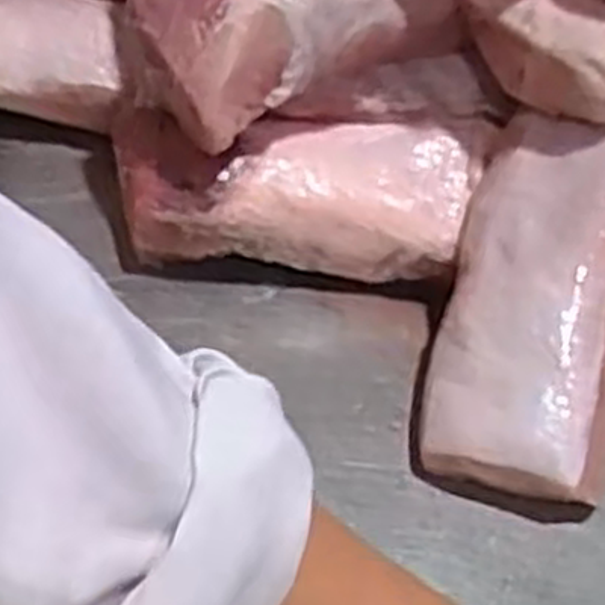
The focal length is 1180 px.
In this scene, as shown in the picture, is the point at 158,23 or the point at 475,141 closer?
the point at 158,23

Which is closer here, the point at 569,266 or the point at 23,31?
the point at 569,266

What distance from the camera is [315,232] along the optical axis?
72.7 cm

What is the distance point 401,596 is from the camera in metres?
0.404

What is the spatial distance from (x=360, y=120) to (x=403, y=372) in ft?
0.537

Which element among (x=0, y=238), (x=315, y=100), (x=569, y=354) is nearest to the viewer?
(x=0, y=238)

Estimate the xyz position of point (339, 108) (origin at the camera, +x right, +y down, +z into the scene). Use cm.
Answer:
(2.3, -12.1, 73.9)

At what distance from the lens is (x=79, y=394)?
318 millimetres

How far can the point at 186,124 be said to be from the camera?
27.45 inches

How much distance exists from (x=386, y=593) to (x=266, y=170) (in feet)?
1.233

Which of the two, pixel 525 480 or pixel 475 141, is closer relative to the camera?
pixel 525 480

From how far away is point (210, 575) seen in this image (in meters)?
0.330

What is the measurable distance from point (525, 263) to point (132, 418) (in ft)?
1.324

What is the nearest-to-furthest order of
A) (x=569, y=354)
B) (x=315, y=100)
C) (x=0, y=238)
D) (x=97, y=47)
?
(x=0, y=238) < (x=569, y=354) < (x=315, y=100) < (x=97, y=47)

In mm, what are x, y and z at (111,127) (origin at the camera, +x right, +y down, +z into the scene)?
(-131, -119, 796)

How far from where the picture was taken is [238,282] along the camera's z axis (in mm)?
768

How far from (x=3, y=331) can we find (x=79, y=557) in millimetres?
66

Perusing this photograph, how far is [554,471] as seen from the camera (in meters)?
0.635

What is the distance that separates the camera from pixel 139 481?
32.6 cm

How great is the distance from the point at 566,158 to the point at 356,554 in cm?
37.1

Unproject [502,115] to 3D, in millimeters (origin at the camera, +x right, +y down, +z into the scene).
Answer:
(126, -118, 755)

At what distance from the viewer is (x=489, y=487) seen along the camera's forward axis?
665 mm

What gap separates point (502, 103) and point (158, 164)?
220mm
